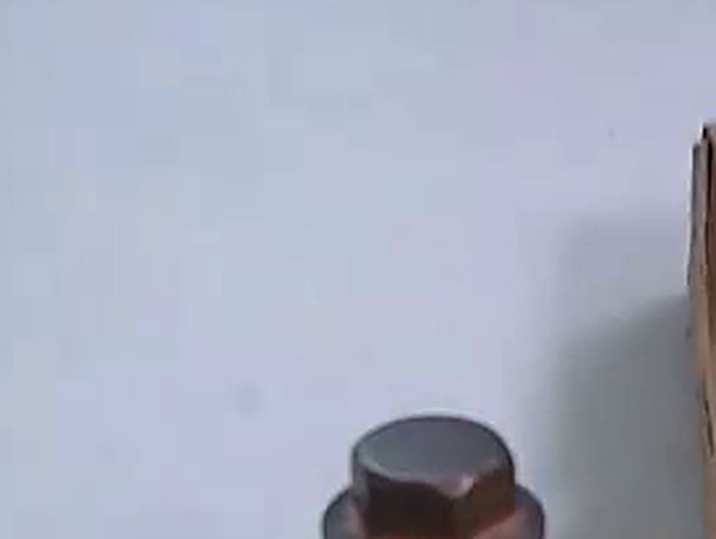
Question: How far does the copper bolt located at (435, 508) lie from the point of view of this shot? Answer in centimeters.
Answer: Approx. 10.7 centimeters.

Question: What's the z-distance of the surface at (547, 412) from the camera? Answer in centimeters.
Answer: Approx. 23.5 centimeters.

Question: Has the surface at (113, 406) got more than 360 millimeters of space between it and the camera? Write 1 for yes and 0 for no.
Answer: 0

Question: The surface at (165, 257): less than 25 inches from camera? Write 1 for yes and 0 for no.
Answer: 1

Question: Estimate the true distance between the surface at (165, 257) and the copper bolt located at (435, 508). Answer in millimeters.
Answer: Approx. 174 millimeters.

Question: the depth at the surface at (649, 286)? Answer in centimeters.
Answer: Approx. 25.7 centimeters.

